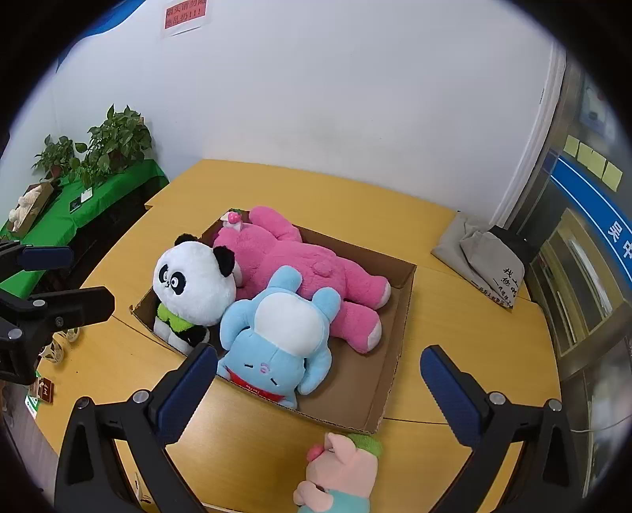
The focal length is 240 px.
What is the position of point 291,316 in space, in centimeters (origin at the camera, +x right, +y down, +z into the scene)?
(-3.6, 6.0, 33.3)

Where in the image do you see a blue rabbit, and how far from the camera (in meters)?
(281, 336), 0.316 meters

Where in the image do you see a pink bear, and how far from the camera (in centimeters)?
(308,268), 40.3 centimeters

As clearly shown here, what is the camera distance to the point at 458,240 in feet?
2.140

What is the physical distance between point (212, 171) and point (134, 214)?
692 mm

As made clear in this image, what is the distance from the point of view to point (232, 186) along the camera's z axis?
0.787 m

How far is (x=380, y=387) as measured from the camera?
0.367 meters

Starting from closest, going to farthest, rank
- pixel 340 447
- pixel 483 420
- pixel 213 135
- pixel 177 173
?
1. pixel 483 420
2. pixel 340 447
3. pixel 213 135
4. pixel 177 173

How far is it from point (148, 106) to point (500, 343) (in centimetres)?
164.5

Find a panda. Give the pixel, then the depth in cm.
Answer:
[194,284], 32.3 cm

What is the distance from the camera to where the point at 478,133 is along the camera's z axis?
60.9cm

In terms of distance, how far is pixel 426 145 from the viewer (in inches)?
28.12

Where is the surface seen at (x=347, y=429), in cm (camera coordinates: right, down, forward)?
(4.2, 22.4, 29.2)

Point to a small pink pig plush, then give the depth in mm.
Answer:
(340, 474), 224 mm

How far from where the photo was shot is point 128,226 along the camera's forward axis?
1080mm

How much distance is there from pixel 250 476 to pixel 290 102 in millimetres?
1028

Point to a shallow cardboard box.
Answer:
[399,336]

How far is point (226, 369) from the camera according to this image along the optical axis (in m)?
0.328

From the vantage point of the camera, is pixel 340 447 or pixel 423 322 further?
pixel 423 322

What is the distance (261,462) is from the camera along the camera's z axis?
0.285 m

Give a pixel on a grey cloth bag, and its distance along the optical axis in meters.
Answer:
(486,261), 0.591 meters

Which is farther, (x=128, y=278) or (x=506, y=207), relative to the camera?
(x=506, y=207)

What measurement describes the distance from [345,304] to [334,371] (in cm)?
12.1
